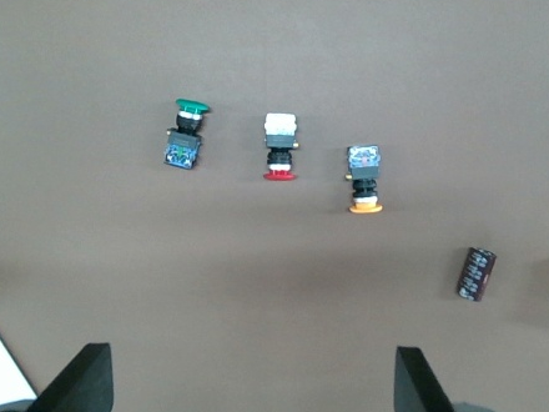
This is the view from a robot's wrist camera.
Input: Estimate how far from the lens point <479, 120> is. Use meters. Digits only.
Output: 0.572
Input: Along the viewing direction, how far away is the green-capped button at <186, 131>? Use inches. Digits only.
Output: 22.6
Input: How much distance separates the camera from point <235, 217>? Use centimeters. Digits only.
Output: 60.7
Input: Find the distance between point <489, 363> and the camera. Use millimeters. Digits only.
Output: 629
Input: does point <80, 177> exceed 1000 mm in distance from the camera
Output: No.
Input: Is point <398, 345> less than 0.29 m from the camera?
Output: No.
